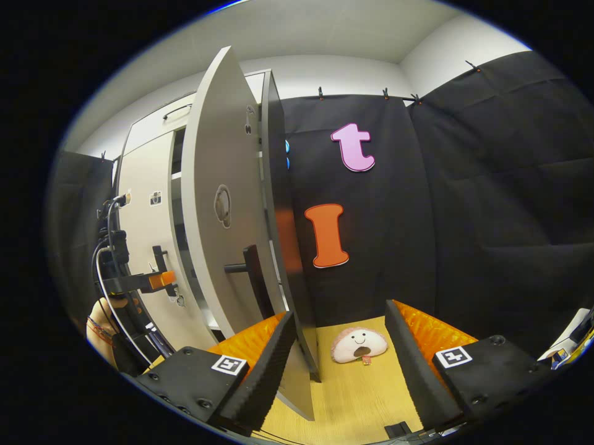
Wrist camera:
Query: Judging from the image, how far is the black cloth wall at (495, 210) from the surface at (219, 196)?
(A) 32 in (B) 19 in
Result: A
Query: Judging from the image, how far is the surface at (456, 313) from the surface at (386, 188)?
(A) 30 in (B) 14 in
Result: A
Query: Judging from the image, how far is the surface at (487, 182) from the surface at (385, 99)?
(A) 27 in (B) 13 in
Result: A
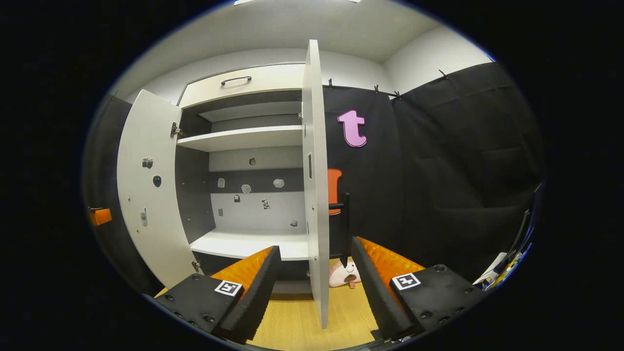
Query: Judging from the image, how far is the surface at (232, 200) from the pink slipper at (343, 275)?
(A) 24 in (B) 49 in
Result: A
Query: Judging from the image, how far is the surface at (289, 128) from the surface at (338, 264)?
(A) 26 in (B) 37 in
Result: A
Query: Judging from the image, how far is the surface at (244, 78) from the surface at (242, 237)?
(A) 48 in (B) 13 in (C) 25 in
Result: C
